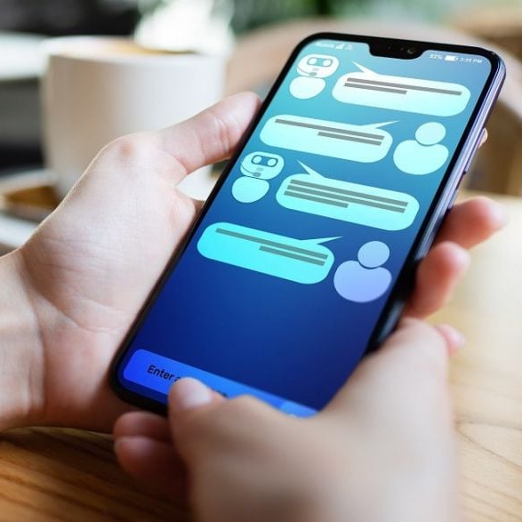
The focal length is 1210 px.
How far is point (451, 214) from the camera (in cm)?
43.2
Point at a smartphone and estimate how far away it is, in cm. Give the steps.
Pixel: (315, 223)
Edge pixels: (162, 412), (453, 44)
Size in pixels = √((453 - 162)² + (412 - 44)²) = 469 px
Real size ≈ 17.4 cm
Distance = focal length × real size / size in pixels = 1210 × 17.4 / 469 = 44.9 cm
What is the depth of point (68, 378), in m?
0.44
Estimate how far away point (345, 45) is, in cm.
50.8
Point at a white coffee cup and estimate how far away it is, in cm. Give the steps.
Pixel: (118, 100)
Edge pixels: (44, 115), (224, 76)
Size in pixels = √((224 - 44)² + (115 - 76)²) = 184 px
Real size ≈ 8.9 cm
Distance = focal length × real size / size in pixels = 1210 × 8.9 / 184 = 58.5 cm
